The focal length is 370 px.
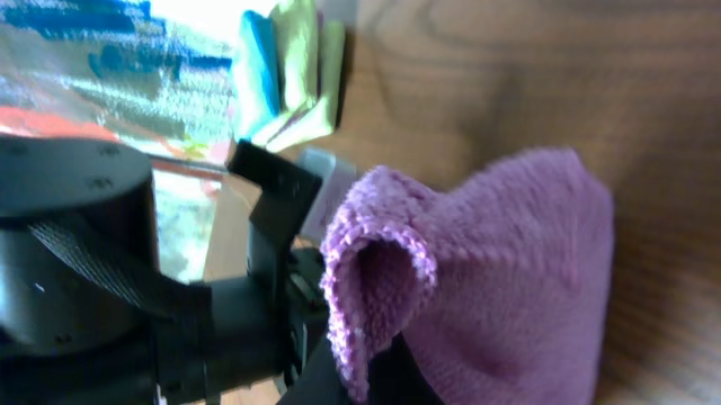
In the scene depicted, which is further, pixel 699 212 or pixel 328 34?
pixel 328 34

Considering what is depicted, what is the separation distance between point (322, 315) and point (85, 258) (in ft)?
0.306

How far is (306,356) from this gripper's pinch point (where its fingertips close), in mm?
76

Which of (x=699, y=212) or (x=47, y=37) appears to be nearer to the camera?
(x=699, y=212)

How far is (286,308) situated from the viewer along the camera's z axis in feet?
0.579

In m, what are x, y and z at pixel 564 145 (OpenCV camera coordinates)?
(0.104, -0.028, 0.181)

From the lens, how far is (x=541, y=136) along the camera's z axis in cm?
19.3

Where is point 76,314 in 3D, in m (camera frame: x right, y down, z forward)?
(-0.092, 0.037, 0.119)

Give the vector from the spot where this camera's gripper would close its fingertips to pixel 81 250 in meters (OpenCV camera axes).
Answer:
(-0.082, -0.020, 0.013)

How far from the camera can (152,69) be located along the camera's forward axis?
0.928 meters

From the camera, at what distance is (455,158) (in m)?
0.242

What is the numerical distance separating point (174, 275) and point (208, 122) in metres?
0.462

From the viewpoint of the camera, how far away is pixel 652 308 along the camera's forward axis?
0.466 ft

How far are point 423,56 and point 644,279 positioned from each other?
215 mm

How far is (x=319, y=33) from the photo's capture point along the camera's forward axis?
0.396 m

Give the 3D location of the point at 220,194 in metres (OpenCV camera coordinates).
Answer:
(-0.308, -0.015, 0.823)

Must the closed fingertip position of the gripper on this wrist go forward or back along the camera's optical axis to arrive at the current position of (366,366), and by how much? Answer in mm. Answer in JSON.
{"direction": "back", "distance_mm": 31}

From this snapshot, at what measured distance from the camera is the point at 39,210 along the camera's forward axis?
3.93 inches

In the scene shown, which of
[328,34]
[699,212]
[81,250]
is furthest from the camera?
[328,34]

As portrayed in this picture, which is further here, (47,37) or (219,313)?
(47,37)

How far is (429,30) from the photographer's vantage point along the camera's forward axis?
0.288 meters

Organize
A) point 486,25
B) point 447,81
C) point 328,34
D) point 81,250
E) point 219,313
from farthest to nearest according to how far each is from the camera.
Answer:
point 328,34
point 447,81
point 486,25
point 219,313
point 81,250

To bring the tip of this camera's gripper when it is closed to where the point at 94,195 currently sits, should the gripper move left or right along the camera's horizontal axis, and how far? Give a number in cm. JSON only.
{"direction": "left", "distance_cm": 8.0}

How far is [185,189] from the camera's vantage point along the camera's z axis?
103.8 cm

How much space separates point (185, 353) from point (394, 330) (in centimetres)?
12.2

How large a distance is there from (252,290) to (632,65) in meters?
0.207

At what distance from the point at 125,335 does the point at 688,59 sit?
0.820 ft
